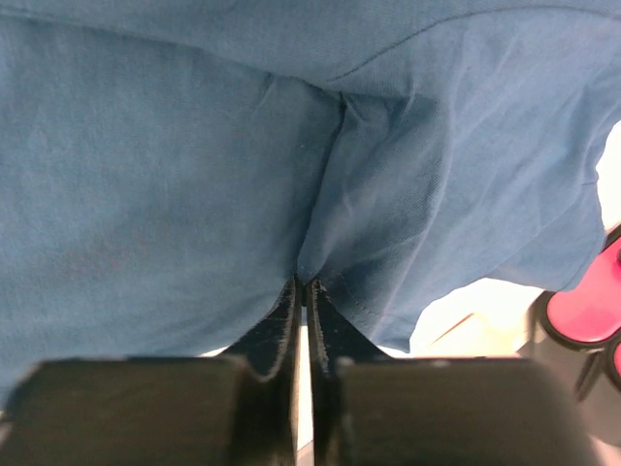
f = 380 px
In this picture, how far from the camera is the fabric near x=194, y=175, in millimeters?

Approximately 112 mm.

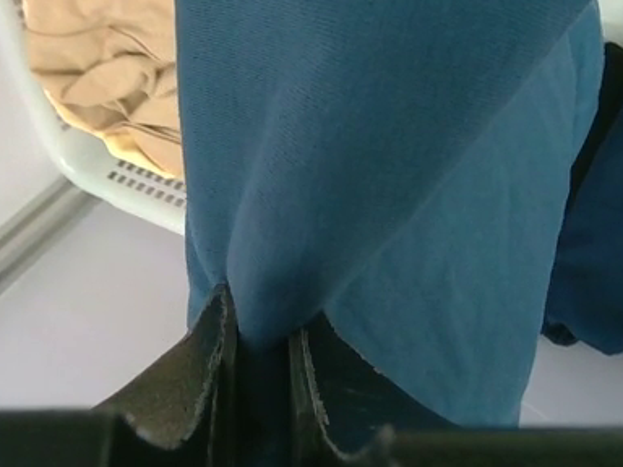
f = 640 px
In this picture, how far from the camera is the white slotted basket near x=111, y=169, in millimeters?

Approximately 541 mm.

